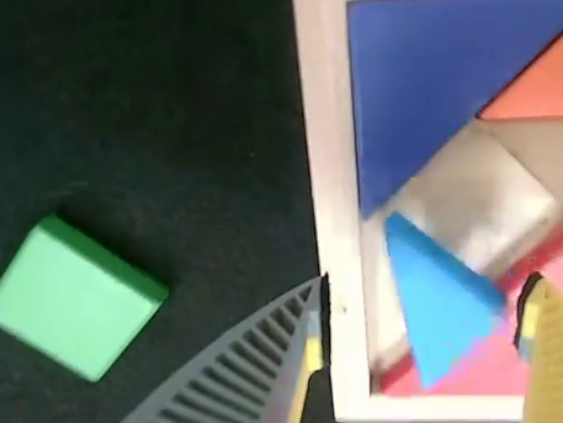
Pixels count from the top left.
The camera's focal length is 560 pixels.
To fit around the green square seen at x=72, y=313, the fingers should spread 3.6 cm.
Seen from the camera, of the green square seen at x=72, y=313 and the square wooden tray seen at x=320, y=105 the further one is the green square.
Taking depth into account, the small light blue triangle seen at x=437, y=299 and the dark blue triangle seen at x=425, y=70 are 5.3 cm apart.
